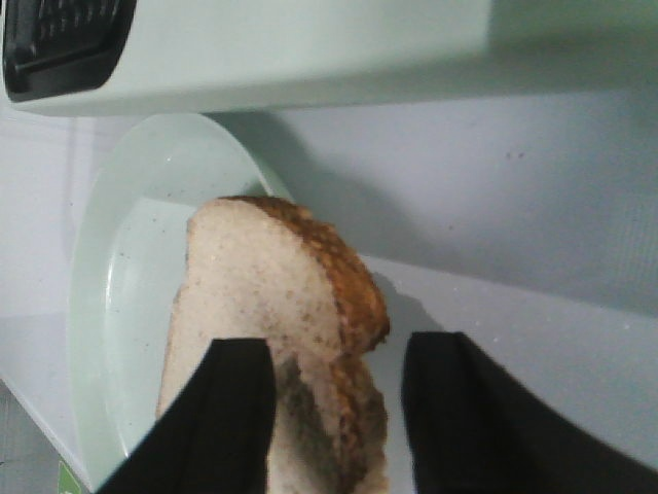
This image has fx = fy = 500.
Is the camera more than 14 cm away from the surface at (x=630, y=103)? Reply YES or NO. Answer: NO
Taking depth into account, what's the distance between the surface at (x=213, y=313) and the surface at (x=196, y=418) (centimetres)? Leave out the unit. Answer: 6.8
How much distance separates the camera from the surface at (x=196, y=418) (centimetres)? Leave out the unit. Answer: 9.3
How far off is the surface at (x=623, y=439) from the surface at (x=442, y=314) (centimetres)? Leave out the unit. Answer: 4.9
